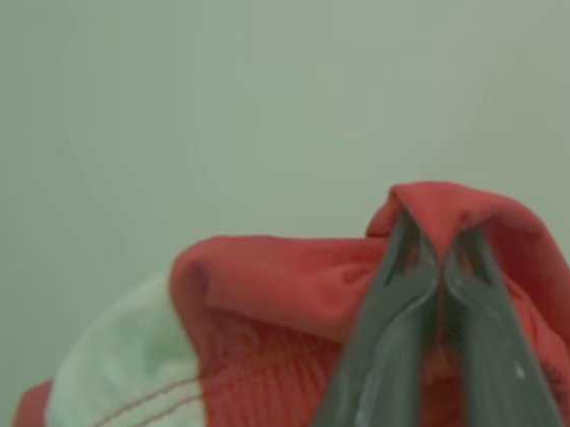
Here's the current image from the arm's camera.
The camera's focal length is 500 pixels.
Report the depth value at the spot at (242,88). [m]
0.563 m
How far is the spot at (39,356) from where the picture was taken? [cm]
56.6 cm
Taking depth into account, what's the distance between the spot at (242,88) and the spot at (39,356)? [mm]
333 mm
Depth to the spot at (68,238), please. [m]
0.559 m
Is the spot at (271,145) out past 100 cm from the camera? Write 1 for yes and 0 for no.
0
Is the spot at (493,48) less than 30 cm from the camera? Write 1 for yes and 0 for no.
0
